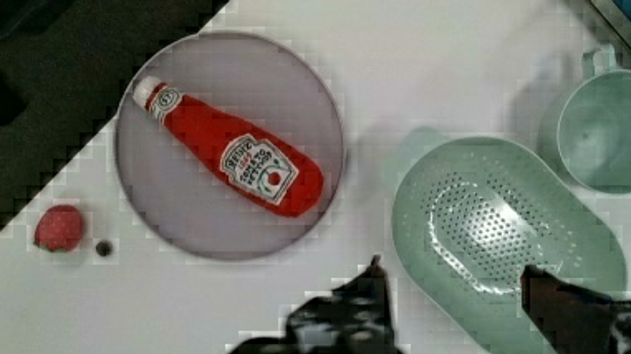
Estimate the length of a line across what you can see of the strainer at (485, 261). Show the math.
Actual span ≈ 17.5 cm
Endpoints: (440, 307), (564, 183)
Apparent span = √((564 − 440)² + (307 − 183)²) = 175 px
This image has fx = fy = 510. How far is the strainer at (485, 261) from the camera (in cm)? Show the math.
Distance = focal length × actual span ÷ apparent span = 510 × 17.5 ÷ 175 = 51.0 cm
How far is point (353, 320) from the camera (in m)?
0.12
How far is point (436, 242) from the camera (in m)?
0.54
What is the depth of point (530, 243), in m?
0.54
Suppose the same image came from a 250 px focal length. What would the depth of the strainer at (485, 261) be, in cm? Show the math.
Distance = focal length × actual span ÷ apparent span = 250 × 17.5 ÷ 175 = 25.0 cm
